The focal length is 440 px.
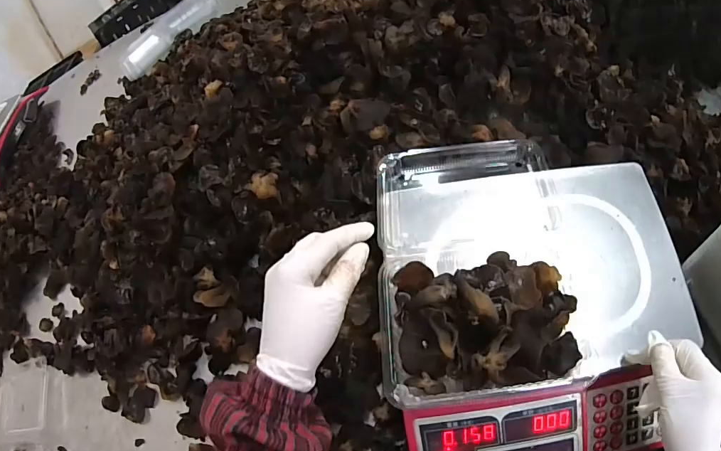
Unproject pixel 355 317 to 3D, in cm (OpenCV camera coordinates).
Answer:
(-0.7, 10.2, 48.1)

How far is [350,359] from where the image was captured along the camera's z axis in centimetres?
46.1

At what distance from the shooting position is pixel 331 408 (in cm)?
44.4

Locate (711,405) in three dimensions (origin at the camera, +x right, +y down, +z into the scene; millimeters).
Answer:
(253, 127, 221)

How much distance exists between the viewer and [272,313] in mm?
316

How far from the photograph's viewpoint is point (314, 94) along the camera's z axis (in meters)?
0.569

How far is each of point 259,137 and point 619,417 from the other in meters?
0.564

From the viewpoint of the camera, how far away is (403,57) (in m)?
0.528

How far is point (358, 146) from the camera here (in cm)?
54.0

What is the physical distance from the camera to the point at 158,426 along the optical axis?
0.496 m

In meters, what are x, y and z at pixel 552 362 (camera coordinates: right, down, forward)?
(0.159, 0.113, 0.325)

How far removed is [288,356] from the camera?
0.296 m

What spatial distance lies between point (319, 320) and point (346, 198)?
25.3 cm

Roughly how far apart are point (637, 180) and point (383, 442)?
0.400 metres

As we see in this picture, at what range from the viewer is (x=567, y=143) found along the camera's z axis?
0.505m
